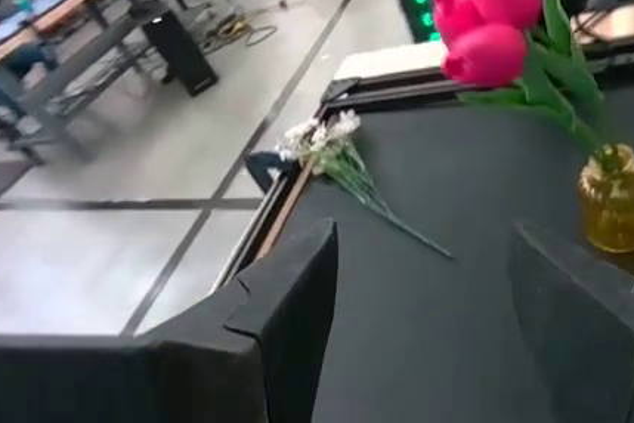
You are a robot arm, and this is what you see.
forward reach from the jaw tips to the vase: 27.9 cm
the vase left or right of hand: right
